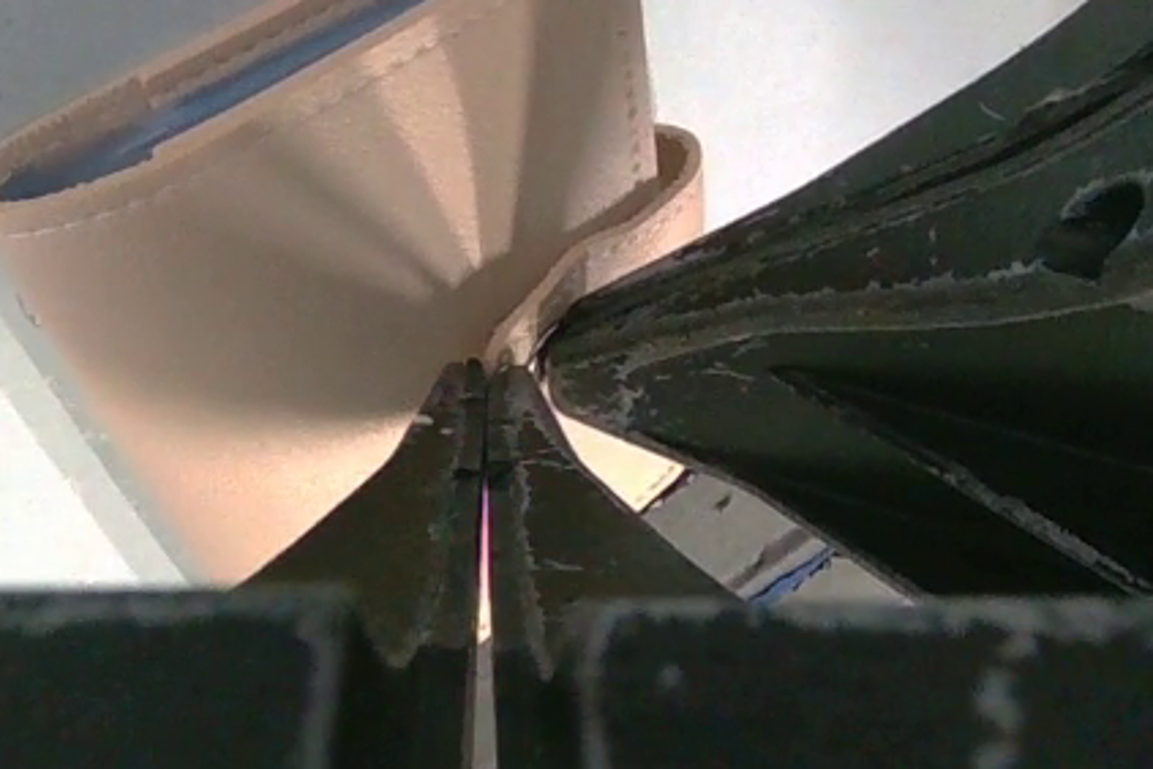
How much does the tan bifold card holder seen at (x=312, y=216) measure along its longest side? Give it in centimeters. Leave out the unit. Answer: 7.6
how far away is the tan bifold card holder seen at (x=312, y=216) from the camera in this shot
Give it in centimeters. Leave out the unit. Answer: 12.6
